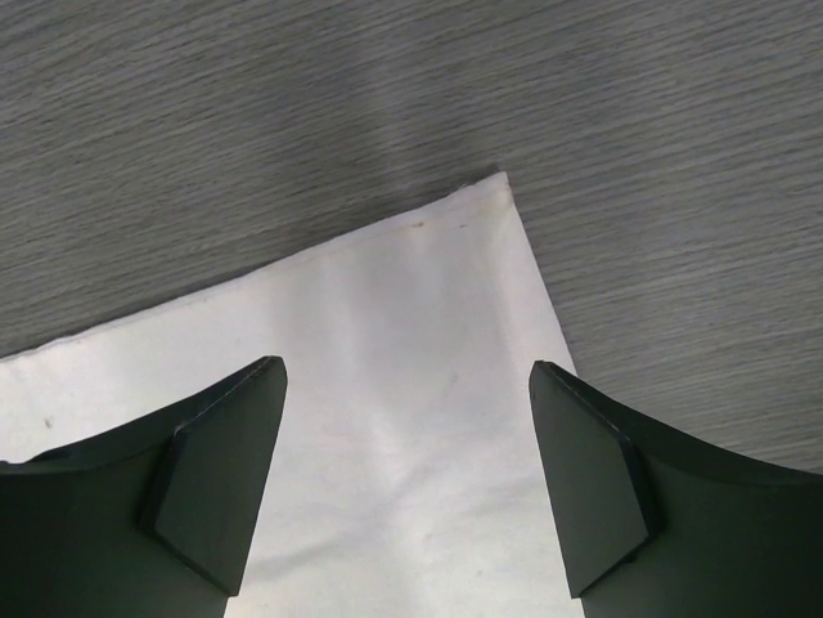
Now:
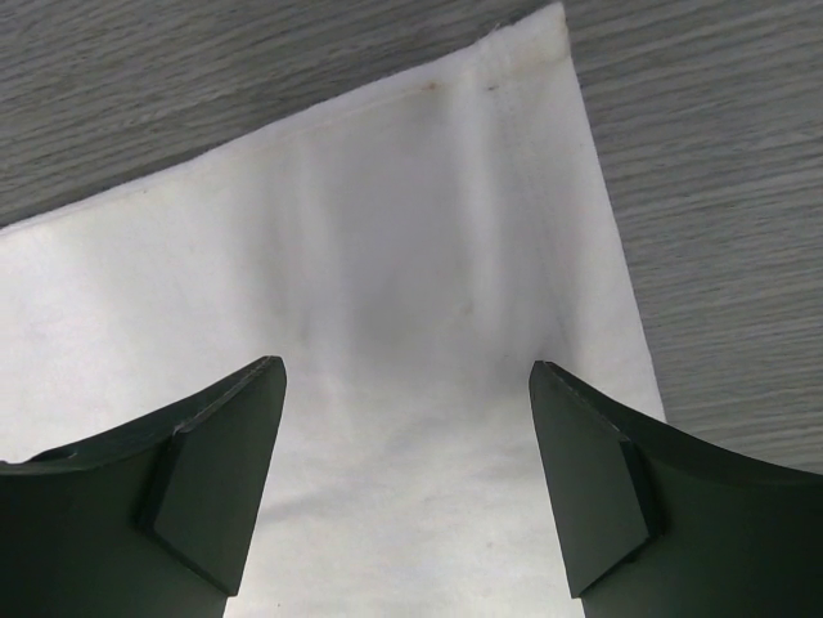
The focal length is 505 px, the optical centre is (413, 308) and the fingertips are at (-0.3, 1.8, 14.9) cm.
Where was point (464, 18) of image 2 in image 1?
[441, 178]
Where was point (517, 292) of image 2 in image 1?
[489, 365]
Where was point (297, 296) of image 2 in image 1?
[319, 376]
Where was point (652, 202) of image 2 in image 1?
[580, 298]
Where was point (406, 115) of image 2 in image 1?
[403, 243]
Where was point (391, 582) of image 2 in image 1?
[398, 614]
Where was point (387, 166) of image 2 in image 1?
[389, 278]
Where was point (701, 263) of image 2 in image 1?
[619, 339]
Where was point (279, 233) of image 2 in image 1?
[306, 328]
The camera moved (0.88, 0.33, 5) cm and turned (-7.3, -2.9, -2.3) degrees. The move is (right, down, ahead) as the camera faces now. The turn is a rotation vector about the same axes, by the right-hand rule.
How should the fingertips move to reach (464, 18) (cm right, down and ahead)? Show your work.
Same point in image 1: (441, 178)
Lens distortion: small
Without the rotation = (441, 178) rotated by (7.3, 2.9, 2.3) degrees = (475, 108)
Parallax in y = 108 - 18 = 90 px
Pixels from centre = 108 - 308 = -200 px
Depth = (focal length * move down - pixels from centre * move ahead) / parallax = (505 * 0.33 - (-200) * 5) / 90 = (166.65 - (-1000)) / 90 = 1166.65 / 90 = 13.0 cm
Right of the camera = (x - centre x) * depth / focal length = (464 - 413) * 13.0 / 505 = 1.3 cm
Down from the camera = (y - centre y) * depth / focal length = (18 - 308) * 13.0 / 505 = -7.5 cm
Offset = (right, down, depth) - fingertips = (1.3, -7.5, 13.0) - (-0.3, 1.8, 14.9) = (1.6, -9.3, -1.9) cm
Would the fingertips close on that exact spot? no
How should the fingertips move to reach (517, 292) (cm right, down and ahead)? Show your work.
Same point in image 1: (489, 365)
Lens distortion: small
Without the rotation = (489, 365) rotated by (7.3, 2.9, 2.3) degrees = (514, 304)
Parallax in y = 304 - 292 = 12 px
Pixels from centre = 304 - 308 = -4 px
Depth = (focal length * move down - pixels from centre * move ahead) / parallax = (505 * 0.33 - (-4) * 5) / 12 = (166.65 - (-20)) / 12 = 186.65 / 12 = 15.6 cm
Right of the camera = (x - centre x) * depth / focal length = (517 - 413) * 15.6 / 505 = 3.2 cm
Down from the camera = (y - centre y) * depth / focal length = (292 - 308) * 15.6 / 505 = -0.5 cm
Offset = (right, down, depth) - fingertips = (3.2, -0.5, 15.6) - (-0.3, 1.8, 14.9) = (3.5, -2.3, 0.7) cm
Would the fingertips close on that exact spot? no
